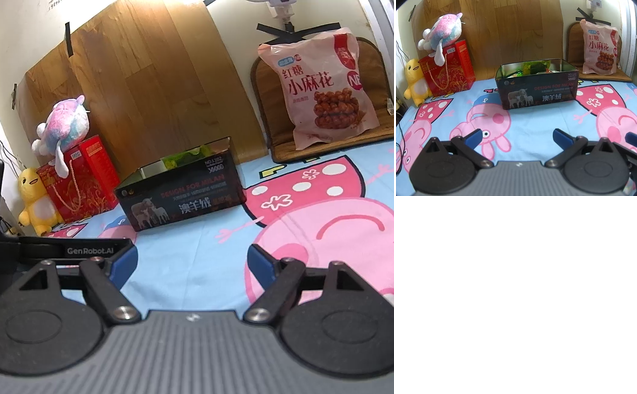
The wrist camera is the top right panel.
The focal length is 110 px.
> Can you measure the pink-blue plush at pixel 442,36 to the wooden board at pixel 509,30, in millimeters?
I get 260 mm.
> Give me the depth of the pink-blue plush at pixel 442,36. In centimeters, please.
Around 26.1 cm.
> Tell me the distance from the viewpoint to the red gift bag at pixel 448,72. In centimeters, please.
Looks like 37.0 cm.
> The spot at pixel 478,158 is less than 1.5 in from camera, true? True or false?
false
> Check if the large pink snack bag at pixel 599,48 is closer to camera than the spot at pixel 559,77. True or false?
false
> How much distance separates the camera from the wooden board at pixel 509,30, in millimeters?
The wooden board at pixel 509,30 sits about 385 mm away.
